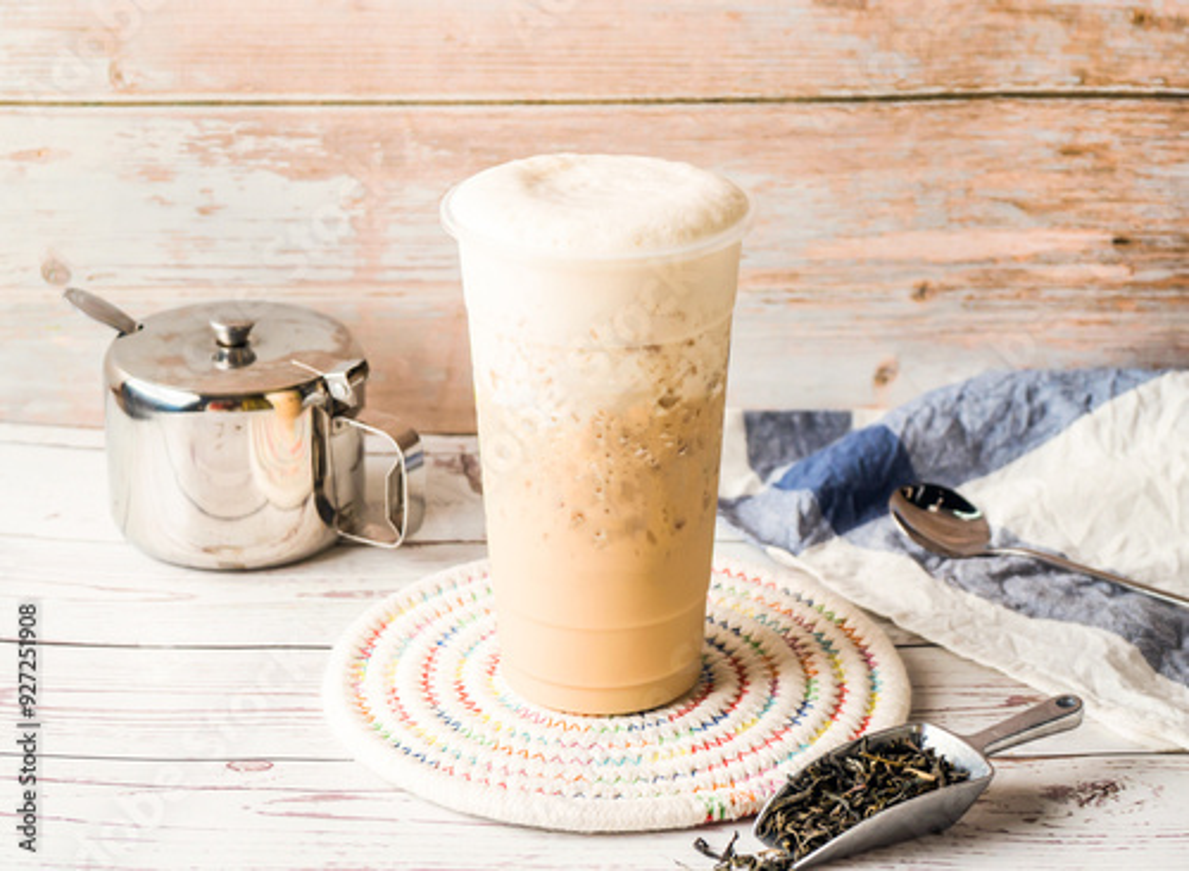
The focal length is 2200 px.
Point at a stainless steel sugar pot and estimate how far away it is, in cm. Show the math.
Position in the image: (248, 434)
Edge pixels: (67, 296), (419, 515)
Span in pixels = √((419 − 67)² + (515 − 296)²) = 415 px
Physical span ≈ 15.0 cm
Distance from the camera = focal length × physical span / span in pixels = 2200 × 15.0 / 415 = 79.5 cm
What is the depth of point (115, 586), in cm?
79.4
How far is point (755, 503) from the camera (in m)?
0.854
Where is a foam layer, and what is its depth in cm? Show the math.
Position in the image: (595, 205)
Edge pixels: (445, 208), (745, 205)
Span in pixels = √((745 − 445)² + (208 − 205)²) = 300 px
Physical span ≈ 8.9 cm
Distance from the camera = focal length × physical span / span in pixels = 2200 × 8.9 / 300 = 65.3 cm
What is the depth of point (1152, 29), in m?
0.867
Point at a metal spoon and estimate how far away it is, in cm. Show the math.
Position in the image: (101, 310)
Edge pixels: (65, 291), (136, 329)
Span in pixels = √((136 − 65)² + (329 − 291)²) = 81 px
Physical span ≈ 3.0 cm
Distance from the camera = focal length × physical span / span in pixels = 2200 × 3.0 / 81 = 81.5 cm
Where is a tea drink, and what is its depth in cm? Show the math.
Position in the image: (600, 412)
Edge pixels: (595, 155), (605, 712)
Span in pixels = √((605 − 595)² + (712 − 155)²) = 557 px
Physical span ≈ 17.0 cm
Distance from the camera = focal length × physical span / span in pixels = 2200 × 17.0 / 557 = 67.1 cm
